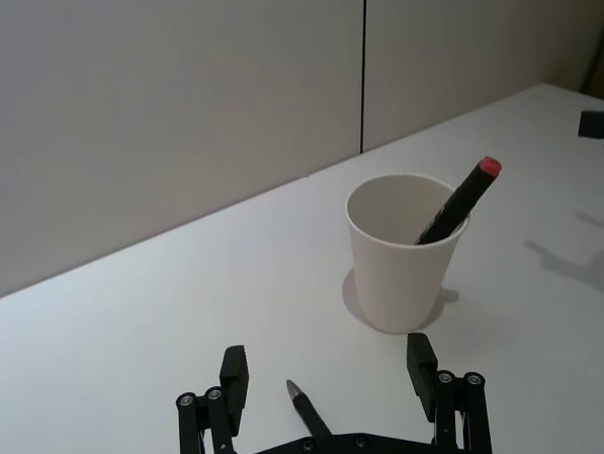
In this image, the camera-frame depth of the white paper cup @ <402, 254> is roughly 0.294 metres.
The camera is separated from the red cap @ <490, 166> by 0.264 metres.
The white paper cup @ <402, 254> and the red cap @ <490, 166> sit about 0.086 metres from each other.
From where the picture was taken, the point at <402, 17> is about 0.517 metres away.
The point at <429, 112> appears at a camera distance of 0.638 metres.
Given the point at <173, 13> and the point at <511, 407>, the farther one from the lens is the point at <173, 13>.
